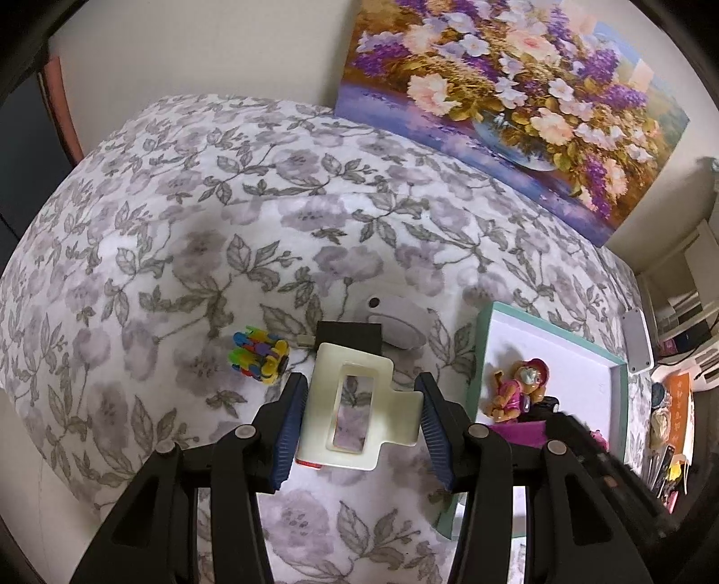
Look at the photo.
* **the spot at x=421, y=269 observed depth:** 29.0 centimeters
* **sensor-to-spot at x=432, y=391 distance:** 10.1 centimeters
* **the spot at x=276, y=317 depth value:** 24.2 centimeters
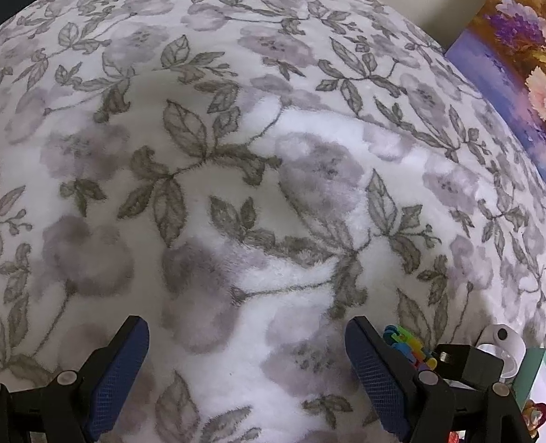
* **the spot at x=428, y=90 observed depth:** 27.3 centimeters
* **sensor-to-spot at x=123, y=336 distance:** 8.9 centimeters
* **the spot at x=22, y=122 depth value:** 15.9 centimeters
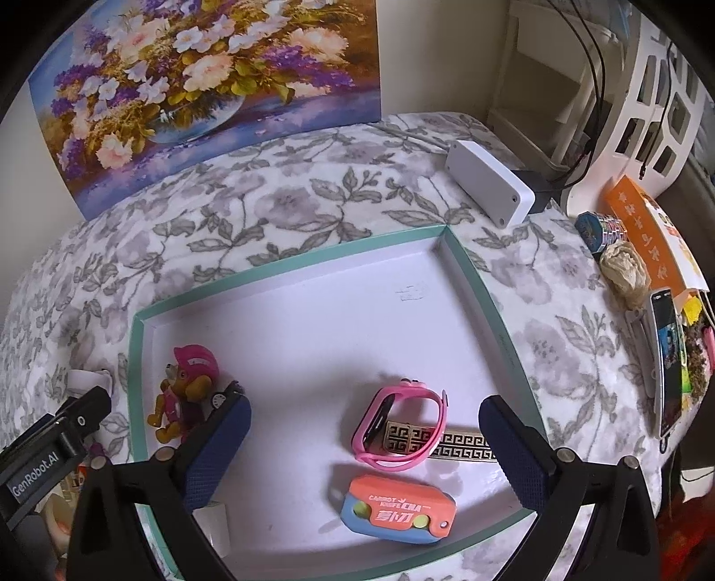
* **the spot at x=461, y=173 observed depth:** 27.2 centimeters
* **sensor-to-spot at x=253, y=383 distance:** 19.0 centimeters
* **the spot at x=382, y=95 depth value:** 36.1 centimeters
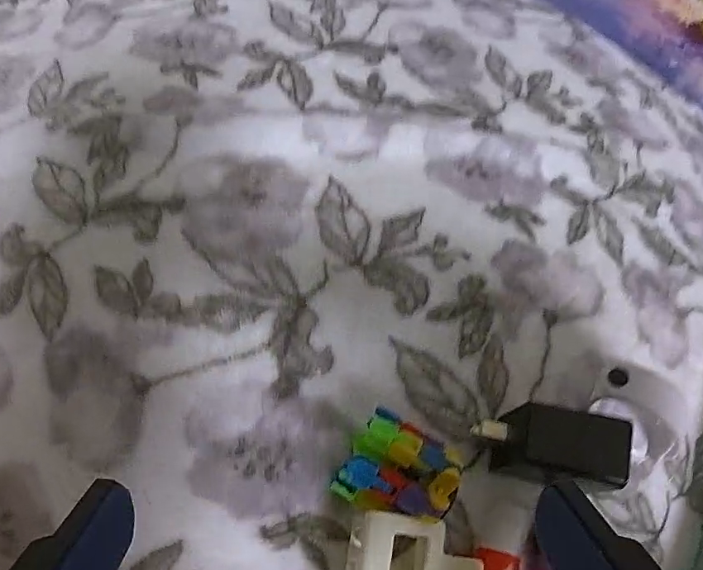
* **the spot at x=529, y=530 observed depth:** 19.9 centimeters
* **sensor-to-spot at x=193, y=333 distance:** 21.2 centimeters
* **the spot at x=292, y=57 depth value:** 29.7 centimeters
